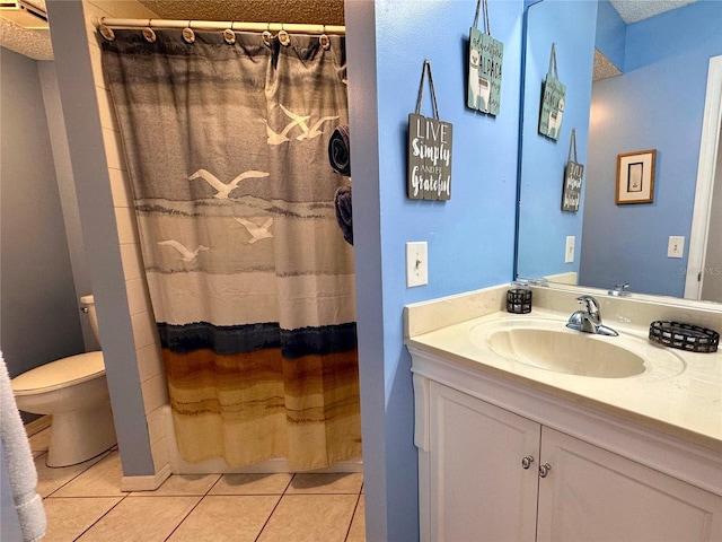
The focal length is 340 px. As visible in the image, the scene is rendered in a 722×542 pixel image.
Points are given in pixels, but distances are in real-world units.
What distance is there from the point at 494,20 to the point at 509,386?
3.67 feet

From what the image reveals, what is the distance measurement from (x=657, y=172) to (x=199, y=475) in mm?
2282

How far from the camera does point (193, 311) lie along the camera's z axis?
1613mm

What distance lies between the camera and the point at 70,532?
1.41 m

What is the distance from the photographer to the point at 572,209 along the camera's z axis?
1255mm

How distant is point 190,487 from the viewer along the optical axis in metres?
1.67

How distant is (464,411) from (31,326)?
2.62 m

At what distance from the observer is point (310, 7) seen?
167cm

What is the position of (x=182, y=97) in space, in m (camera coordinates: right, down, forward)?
(-0.77, -0.75, 1.48)

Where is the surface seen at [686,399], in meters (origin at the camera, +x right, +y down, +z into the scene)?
(0.61, 0.24, 0.64)

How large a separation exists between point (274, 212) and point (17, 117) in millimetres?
1881

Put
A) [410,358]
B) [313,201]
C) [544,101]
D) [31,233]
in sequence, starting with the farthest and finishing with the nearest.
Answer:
[31,233], [313,201], [544,101], [410,358]

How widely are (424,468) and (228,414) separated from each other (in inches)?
40.8

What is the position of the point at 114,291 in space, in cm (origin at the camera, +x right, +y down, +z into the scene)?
(-107, 9, 149)

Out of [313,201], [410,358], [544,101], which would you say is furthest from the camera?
[313,201]

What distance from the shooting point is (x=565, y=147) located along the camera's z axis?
1.24 metres

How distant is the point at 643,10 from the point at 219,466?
248 centimetres

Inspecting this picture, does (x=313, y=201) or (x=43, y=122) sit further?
(x=43, y=122)

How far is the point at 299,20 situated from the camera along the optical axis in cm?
179

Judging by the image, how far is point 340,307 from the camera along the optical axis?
161 cm

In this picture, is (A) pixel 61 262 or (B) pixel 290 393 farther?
(A) pixel 61 262

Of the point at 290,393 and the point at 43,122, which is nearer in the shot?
the point at 290,393

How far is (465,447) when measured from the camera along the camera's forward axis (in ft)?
3.04
